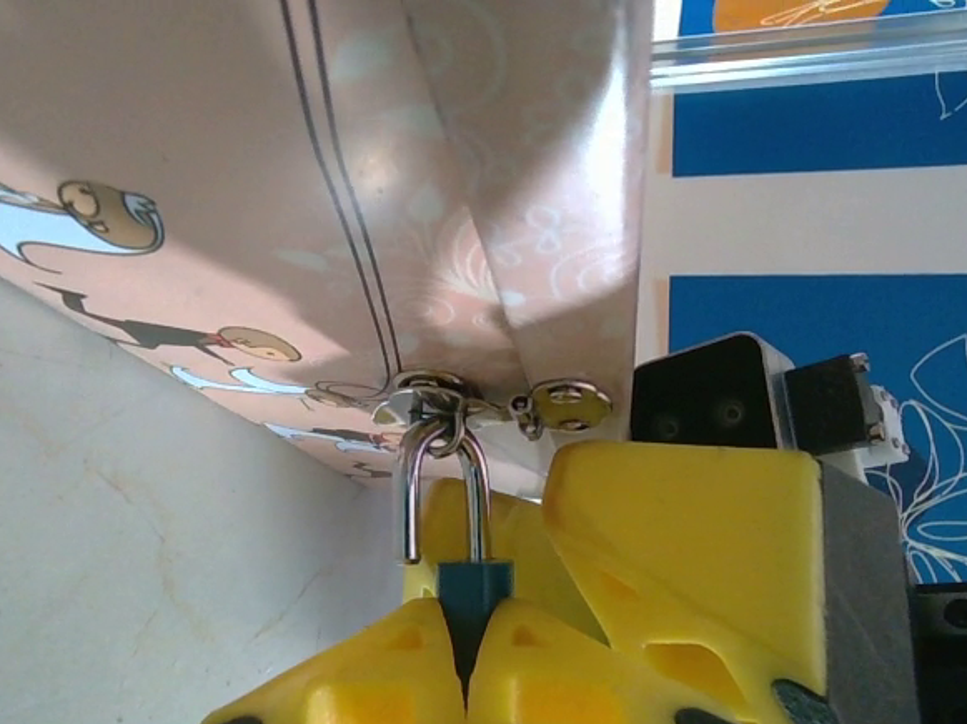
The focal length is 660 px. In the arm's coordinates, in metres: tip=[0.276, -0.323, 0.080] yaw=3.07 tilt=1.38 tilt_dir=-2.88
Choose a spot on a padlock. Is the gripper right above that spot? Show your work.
Padlock: at (471, 583)
Spot straight below the gripper: (467, 642)
Offset right in the picture: about -0.002 m
Offset up in the picture: about 0.009 m
Picture right, in the arm's axes = (cos(yaw), sin(yaw)) = (cos(3.07), sin(3.07)) = (-0.997, 0.072)
Picture up, in the arm's axes = (-sin(yaw), cos(yaw)) = (-0.072, -0.997)
Move = offset right * picture right + offset up * picture up = -0.002 * (-0.997, 0.072) + 0.009 * (-0.072, -0.997) = (0.001, -0.009) m
Target = tip + move = (0.276, -0.323) + (0.001, -0.009) = (0.277, -0.332) m
Length of the move = sqrt(0.001^2 + (-0.009)^2) = 0.009 m
Lined up (within 0.02 m)? 0.009 < 0.02, so yes
